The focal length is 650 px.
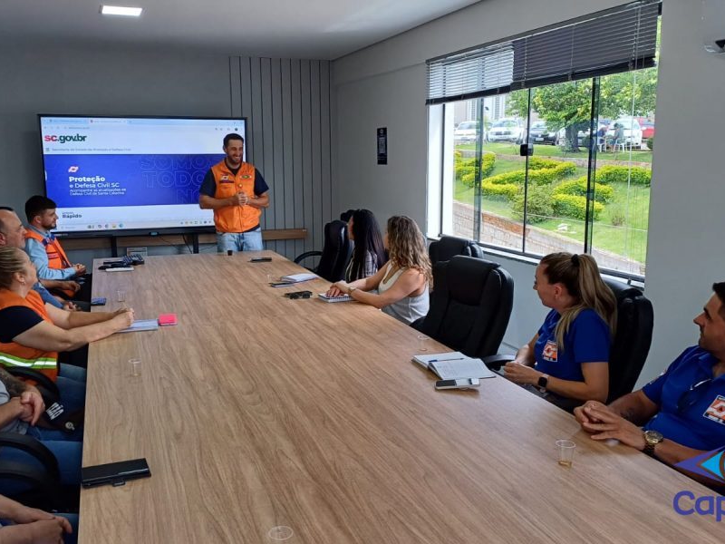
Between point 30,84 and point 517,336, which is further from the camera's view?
point 30,84

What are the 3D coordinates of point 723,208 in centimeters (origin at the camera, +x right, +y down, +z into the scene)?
(190, -33, 349)

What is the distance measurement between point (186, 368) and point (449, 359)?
3.46 ft

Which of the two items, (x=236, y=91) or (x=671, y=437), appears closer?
(x=671, y=437)

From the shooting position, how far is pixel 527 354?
3064 mm

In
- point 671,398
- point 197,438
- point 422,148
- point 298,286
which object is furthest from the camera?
point 422,148

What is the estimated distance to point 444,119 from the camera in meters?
6.20

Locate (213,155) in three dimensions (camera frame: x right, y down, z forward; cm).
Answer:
(-176, -137, 756)

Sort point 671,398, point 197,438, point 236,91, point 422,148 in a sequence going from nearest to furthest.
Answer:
1. point 197,438
2. point 671,398
3. point 422,148
4. point 236,91

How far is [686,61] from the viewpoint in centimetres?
361

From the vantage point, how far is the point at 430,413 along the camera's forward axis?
6.87 feet

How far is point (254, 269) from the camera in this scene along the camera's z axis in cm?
504

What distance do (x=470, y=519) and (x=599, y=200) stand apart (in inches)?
137

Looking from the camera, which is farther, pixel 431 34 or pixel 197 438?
pixel 431 34

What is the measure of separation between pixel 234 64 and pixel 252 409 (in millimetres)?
6510

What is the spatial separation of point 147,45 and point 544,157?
453 centimetres

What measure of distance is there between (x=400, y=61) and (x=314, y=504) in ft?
18.9

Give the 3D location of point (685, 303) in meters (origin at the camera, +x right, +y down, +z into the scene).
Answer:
(1.81, 0.18, 3.72)

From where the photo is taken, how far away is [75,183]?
7033 millimetres

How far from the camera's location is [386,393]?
2.27 m

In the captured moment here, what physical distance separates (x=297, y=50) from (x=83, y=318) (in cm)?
496

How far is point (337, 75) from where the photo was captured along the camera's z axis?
8.15m

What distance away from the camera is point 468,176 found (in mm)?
5977
